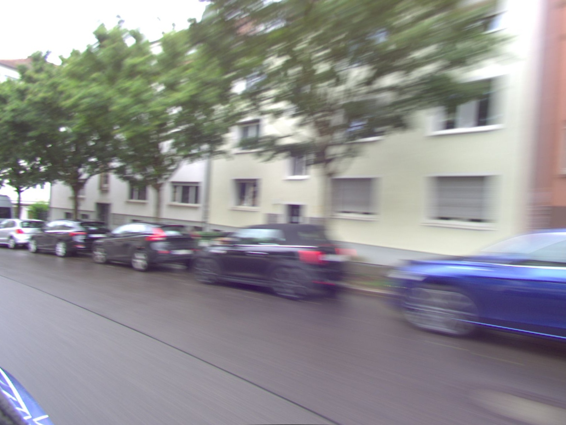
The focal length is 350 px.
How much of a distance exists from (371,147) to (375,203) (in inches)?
77.2

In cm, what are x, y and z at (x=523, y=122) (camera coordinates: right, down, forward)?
(659, -240, 950)

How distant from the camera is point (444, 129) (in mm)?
11155

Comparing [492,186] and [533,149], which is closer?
[533,149]

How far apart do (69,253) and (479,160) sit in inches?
583

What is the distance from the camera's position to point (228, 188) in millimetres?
18249

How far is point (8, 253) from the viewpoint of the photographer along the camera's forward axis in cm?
1587

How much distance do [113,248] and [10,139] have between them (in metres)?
11.2

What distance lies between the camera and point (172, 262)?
33.9ft

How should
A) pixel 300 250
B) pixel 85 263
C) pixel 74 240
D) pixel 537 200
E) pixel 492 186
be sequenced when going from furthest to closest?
pixel 74 240 > pixel 85 263 > pixel 492 186 > pixel 537 200 > pixel 300 250

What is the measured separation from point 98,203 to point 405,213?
70.1ft

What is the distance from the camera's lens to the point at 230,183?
59.6 ft

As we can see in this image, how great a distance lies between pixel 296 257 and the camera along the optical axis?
6584 mm

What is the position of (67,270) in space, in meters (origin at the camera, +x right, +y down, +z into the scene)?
(-6.17, 1.63, 10.29)

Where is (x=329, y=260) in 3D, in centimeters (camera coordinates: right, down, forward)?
(90, 91, 679)

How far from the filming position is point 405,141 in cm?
1178

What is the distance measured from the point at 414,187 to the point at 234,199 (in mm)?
9578

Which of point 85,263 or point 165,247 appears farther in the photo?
point 85,263

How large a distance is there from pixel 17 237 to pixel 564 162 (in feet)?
70.8

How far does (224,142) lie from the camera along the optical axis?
508 inches

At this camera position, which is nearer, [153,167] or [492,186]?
[492,186]

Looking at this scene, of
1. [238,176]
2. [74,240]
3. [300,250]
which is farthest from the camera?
[238,176]

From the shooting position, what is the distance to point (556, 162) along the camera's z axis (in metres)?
9.01
